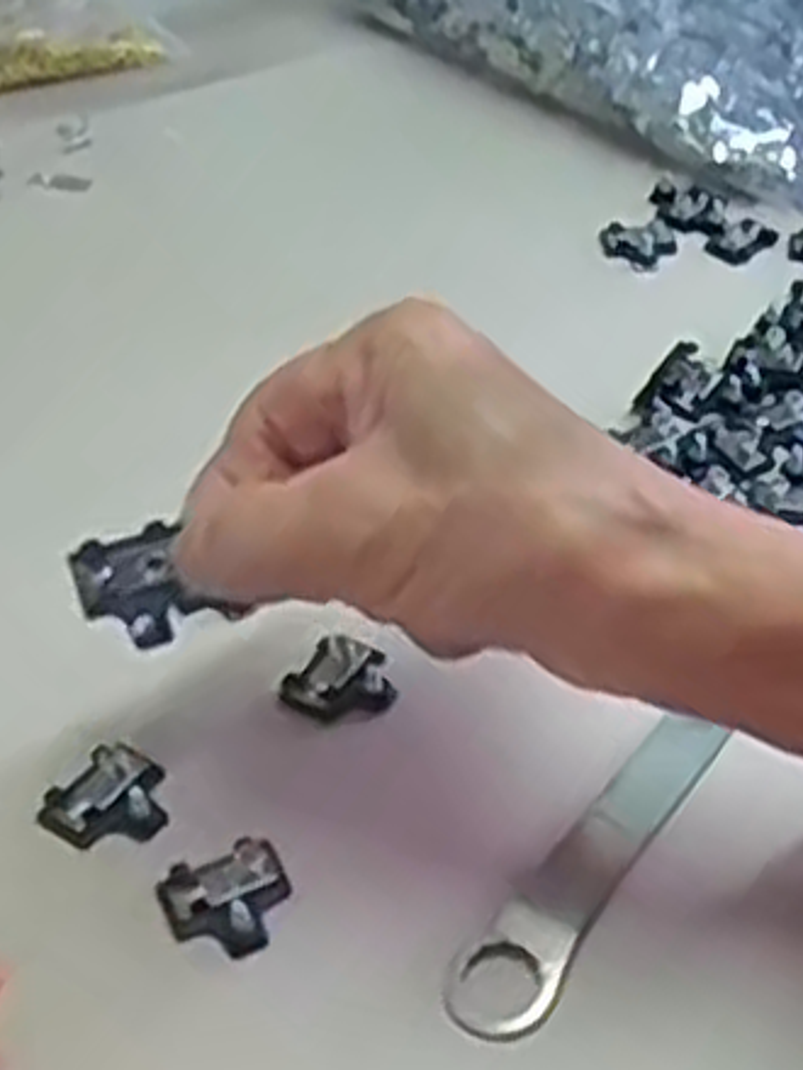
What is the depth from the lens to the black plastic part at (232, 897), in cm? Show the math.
Edges: (169, 927), (288, 878)
Real span across the view ≈ 2.6 cm
Apparent span = sqrt((288 - 169)^2 + (927 - 878)^2) = 129 px
Focal length ≈ 1550 px
Distance from the camera = focal length * real span / apparent span = 1550 * 2.6 / 129 = 31.2 cm
